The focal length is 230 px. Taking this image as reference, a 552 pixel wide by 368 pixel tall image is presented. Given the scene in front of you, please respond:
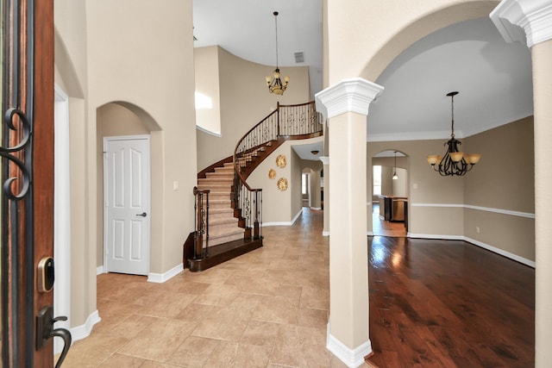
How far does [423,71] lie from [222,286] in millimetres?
3881

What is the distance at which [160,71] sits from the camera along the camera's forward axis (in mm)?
3260

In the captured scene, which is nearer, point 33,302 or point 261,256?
point 33,302

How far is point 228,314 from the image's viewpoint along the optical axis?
2.47 m

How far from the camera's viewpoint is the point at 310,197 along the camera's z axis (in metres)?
14.1

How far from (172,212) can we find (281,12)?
5.97 m

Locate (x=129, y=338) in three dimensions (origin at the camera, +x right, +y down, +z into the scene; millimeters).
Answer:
(-1351, 1427, 2098)

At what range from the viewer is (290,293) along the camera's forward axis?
2.94m

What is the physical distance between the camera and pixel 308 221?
8797 millimetres

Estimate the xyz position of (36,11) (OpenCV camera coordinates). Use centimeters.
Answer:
(-70, -50, 66)

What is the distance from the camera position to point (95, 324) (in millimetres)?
2295

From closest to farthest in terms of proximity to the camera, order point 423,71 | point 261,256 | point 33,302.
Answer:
point 33,302, point 423,71, point 261,256

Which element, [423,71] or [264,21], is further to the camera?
[264,21]

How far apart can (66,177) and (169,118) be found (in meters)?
1.71

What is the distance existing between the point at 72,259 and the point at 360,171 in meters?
2.70

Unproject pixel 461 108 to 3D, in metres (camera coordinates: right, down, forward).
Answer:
(3.37, -1.38, 4.14)

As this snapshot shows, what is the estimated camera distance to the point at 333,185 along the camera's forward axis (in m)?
1.93

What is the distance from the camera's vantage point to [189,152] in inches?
154

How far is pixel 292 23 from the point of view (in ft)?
21.6

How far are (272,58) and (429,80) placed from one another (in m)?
6.36

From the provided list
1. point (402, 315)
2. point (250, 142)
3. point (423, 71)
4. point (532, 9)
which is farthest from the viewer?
point (250, 142)

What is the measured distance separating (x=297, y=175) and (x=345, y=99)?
782 centimetres

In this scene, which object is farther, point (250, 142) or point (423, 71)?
point (250, 142)
